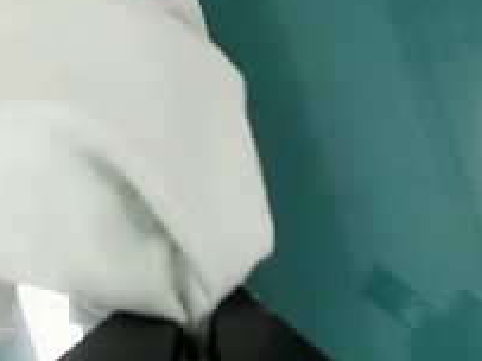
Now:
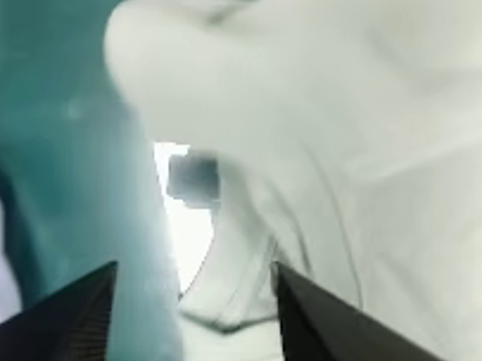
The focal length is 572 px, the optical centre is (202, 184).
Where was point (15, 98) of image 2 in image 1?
out of view
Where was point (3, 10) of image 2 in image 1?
out of view
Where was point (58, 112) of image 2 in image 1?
out of view
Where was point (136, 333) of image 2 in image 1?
out of view
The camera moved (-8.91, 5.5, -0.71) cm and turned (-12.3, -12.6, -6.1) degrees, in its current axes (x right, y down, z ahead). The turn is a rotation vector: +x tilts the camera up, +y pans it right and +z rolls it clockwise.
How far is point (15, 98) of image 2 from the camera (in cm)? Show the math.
Match in image 1: out of view, so can't triangulate
Depth by eye ≈ 29.9 cm
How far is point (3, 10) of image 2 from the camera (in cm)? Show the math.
Match in image 1: out of view, so can't triangulate
Depth by eye ≈ 29.3 cm
